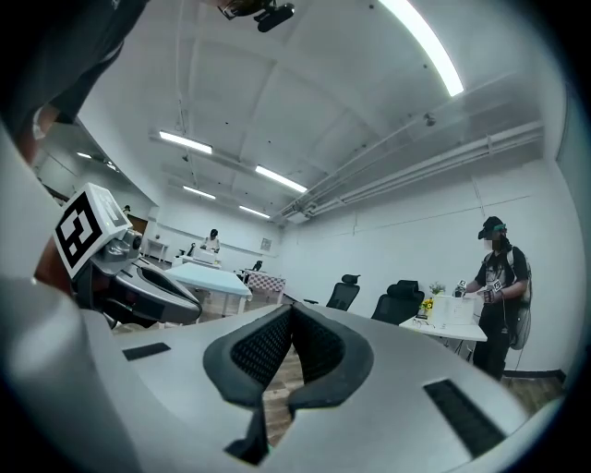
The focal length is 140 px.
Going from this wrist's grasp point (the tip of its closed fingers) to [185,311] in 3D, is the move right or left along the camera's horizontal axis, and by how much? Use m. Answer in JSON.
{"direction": "left", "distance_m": 0.118}

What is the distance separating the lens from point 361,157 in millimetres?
2647

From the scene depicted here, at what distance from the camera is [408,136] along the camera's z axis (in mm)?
1767

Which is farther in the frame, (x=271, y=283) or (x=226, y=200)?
(x=226, y=200)

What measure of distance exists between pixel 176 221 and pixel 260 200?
3622 mm

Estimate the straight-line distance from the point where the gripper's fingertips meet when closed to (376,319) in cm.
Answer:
170.6

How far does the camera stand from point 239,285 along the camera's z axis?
4.630ft

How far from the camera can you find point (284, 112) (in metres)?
2.172

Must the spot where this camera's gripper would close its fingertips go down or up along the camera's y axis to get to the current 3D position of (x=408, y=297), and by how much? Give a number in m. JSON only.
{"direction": "down", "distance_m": 0.596}

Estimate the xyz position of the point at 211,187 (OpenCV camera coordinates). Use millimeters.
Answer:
(-3119, -1824, 4750)

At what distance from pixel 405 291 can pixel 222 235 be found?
6008mm

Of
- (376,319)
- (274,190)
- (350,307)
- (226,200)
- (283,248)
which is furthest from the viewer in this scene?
(283,248)

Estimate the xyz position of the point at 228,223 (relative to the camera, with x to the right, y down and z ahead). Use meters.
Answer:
(-2.766, -0.494, 5.621)

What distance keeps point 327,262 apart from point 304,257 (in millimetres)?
1145

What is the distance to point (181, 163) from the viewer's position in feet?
11.955

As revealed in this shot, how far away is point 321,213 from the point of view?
4.508 m

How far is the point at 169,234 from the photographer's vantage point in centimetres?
456.8

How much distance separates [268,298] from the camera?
400.0 centimetres

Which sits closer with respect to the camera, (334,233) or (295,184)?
(295,184)

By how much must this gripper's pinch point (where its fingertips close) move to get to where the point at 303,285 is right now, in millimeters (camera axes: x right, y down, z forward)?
(313, 1536, 4055)

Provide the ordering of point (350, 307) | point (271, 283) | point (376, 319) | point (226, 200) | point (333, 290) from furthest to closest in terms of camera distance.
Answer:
1. point (226, 200)
2. point (271, 283)
3. point (350, 307)
4. point (333, 290)
5. point (376, 319)

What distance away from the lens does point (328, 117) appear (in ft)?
7.041

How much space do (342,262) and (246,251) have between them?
4136mm

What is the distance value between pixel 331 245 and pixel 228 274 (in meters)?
2.679

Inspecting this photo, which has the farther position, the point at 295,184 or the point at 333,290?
the point at 295,184

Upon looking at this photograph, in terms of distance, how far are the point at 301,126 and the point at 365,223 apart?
2477 millimetres

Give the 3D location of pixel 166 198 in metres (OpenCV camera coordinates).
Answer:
(-5.315, -1.533, 4.556)
